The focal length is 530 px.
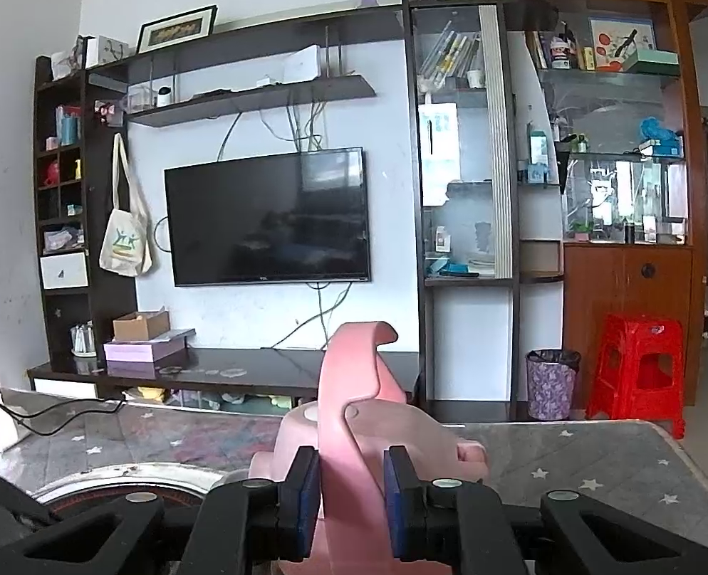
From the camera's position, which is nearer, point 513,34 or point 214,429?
point 214,429

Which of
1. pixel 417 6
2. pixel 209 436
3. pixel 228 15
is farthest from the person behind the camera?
pixel 228 15

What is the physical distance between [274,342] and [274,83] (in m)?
1.321

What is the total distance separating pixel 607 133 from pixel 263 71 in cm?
184.5

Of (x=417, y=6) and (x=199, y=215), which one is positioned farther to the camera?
(x=199, y=215)

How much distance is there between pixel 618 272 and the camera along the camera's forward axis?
7.905 feet

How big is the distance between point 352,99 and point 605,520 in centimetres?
265.8

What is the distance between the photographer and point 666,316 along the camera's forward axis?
236.5 cm

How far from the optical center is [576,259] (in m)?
2.419

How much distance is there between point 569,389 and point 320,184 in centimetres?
151.7

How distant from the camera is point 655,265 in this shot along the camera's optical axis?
7.841ft

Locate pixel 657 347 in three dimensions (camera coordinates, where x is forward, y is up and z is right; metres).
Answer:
(2.051, -0.241, 1.323)

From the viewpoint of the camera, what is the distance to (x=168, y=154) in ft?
9.025

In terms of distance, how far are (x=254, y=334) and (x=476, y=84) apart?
1.669 meters

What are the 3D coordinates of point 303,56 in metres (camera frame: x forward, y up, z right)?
(2.334, 1.088, -0.235)

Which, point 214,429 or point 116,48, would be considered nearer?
point 214,429

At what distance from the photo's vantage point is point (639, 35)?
96.21 inches

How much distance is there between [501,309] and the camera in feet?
8.027

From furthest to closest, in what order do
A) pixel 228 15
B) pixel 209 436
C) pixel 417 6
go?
pixel 228 15 > pixel 417 6 > pixel 209 436

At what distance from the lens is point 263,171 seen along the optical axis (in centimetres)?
262.6

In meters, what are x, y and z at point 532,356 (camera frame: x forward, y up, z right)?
(2.287, -0.303, 0.800)

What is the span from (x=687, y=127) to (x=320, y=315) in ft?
7.226

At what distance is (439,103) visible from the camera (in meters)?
2.194
